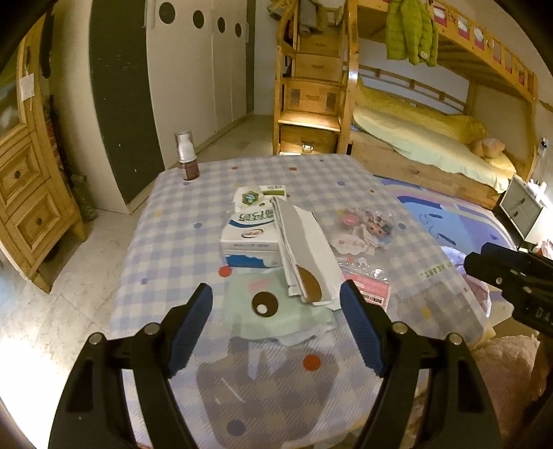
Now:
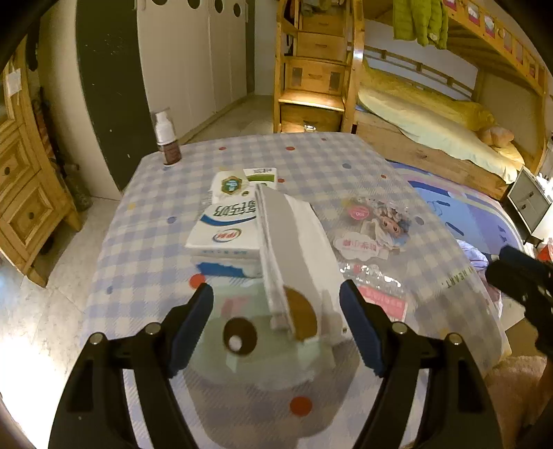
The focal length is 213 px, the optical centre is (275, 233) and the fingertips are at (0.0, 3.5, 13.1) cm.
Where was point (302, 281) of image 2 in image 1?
[309, 264]
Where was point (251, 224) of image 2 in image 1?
[270, 226]
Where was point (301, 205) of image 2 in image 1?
[306, 213]
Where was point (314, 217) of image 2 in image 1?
[316, 222]
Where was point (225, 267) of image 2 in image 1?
[250, 258]
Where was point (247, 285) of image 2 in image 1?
[266, 272]
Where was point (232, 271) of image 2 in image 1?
[254, 262]
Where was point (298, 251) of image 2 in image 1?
[306, 245]
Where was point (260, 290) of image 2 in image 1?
[277, 273]
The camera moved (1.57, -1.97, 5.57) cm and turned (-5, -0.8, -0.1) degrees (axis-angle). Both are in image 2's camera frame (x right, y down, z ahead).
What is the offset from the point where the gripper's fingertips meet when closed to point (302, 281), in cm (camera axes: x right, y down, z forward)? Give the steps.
In image 1: (309, 264)
Lens distortion: small
With the camera's turn undone = (309, 264) rotated by (5, 0.8, 0.1) degrees = (312, 245)
Disparity in y = 245 − 281 = -36 px
Pixels from centre = 245 − 233 = 12 px
Depth = (focal length × move down − pixels from centre × move ahead) / disparity = (213 × (-1.97) − 12 × 5.57) / (-36) = (-419.61 − 66.84) / (-36) = -486.45 / (-36) = 13.5 cm
Right of the camera = (x − centre x) × depth / focal length = (302 − 275) × 13.5 / 213 = 1.7 cm
Down from the camera = (y − centre y) × depth / focal length = (281 − 233) × 13.5 / 213 = 3.0 cm
From the fingertips = (right, down, depth) − fingertips = (1.7, 3.0, 13.5) − (0.0, 3.5, 13.1) = (1.7, -0.5, 0.4) cm
Would the fingertips close on that exact spot? maybe
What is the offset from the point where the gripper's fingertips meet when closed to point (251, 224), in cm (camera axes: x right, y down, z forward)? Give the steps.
In image 1: (270, 226)
Lens distortion: small
With the camera's turn undone = (270, 226) rotated by (5, 0.8, 0.1) degrees = (273, 207)
Disparity in x = 273 − 251 = 22 px
Pixels from centre = 273 − 275 = -2 px
Depth = (focal length × move right − pixels from centre × move ahead) / disparity = (213 × 1.57 − (-2) × 5.57) / 22 = (334.41 − (-11.14)) / 22 = 345.55 / 22 = 15.7 cm
Right of the camera = (x − centre x) × depth / focal length = (251 − 275) × 15.7 / 213 = -1.8 cm
Down from the camera = (y − centre y) × depth / focal length = (224 − 233) × 15.7 / 213 = -0.7 cm
From the fingertips = (right, down, depth) − fingertips = (-1.8, -0.7, 15.7) − (0.0, 3.5, 13.1) = (-1.8, -4.2, 2.6) cm
Would the fingertips close on that exact spot? no
